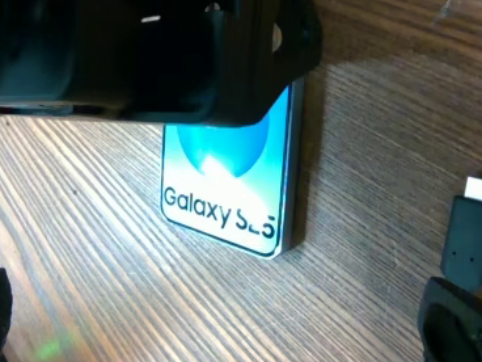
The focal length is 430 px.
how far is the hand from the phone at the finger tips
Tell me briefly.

About 8.0 cm straight-line.

